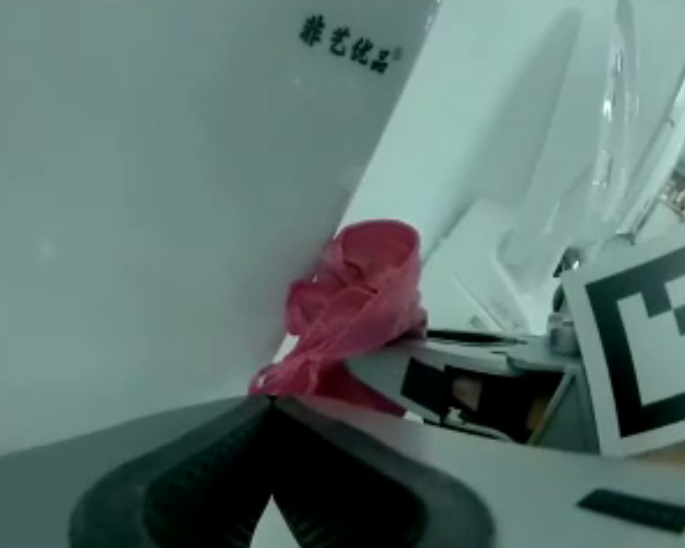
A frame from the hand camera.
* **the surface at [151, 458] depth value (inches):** 2.6
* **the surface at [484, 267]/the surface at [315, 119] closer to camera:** surface at [315, 119]
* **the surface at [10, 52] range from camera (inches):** 1.9
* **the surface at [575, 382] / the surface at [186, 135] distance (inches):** 5.8
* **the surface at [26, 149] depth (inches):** 3.0
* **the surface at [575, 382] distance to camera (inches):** 4.3
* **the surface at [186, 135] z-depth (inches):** 3.7
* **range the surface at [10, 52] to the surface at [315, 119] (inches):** 3.8
